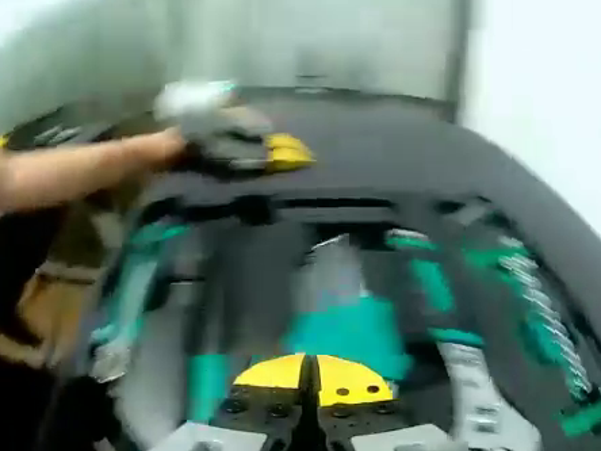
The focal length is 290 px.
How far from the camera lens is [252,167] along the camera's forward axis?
0.36 m

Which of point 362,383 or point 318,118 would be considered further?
point 318,118

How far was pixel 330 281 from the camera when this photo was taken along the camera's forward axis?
0.18 metres

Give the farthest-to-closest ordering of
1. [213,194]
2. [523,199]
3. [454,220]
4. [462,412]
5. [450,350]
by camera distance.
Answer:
[523,199] → [213,194] → [454,220] → [450,350] → [462,412]

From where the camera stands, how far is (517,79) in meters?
0.45

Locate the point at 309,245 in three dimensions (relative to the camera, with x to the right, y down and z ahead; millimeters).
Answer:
(6, 15, 209)

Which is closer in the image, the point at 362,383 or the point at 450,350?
the point at 362,383

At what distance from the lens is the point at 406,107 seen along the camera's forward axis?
0.74m

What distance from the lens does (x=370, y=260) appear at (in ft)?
0.64

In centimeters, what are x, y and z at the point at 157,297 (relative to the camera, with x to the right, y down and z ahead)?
(-9.4, 4.7, 16.8)

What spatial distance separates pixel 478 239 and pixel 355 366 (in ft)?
0.61

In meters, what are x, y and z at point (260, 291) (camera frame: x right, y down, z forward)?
(-0.025, 0.041, 0.175)

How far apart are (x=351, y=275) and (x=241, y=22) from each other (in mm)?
715

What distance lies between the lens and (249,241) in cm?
21.3

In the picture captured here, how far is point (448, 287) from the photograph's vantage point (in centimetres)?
17.3

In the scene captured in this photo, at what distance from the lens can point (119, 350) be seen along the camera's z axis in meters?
0.13

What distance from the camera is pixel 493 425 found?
94 mm

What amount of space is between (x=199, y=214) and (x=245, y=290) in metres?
0.10

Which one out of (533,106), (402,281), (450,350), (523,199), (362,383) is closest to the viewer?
(362,383)

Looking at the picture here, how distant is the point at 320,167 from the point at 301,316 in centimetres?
26.7

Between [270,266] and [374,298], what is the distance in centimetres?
7.2

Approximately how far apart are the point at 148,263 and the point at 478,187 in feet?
1.37

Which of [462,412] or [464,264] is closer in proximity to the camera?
[462,412]
